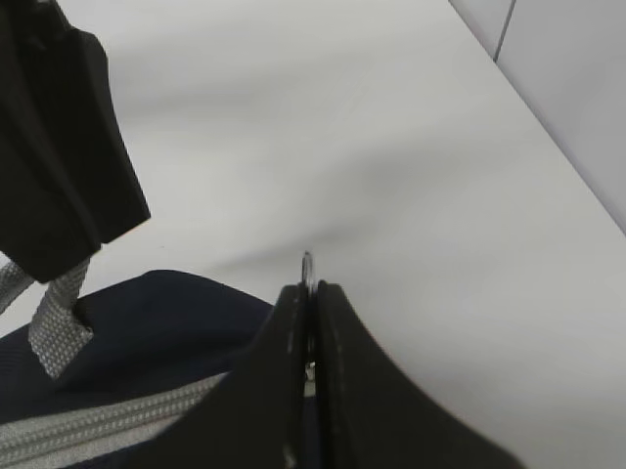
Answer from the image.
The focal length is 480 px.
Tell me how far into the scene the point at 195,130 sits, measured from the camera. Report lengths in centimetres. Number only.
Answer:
45.8
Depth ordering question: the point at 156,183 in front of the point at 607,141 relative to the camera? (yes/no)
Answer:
No.
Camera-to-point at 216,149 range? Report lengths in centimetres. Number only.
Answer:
44.3
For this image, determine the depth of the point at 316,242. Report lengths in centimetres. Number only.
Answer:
38.1
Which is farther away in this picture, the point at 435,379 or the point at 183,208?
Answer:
point at 183,208
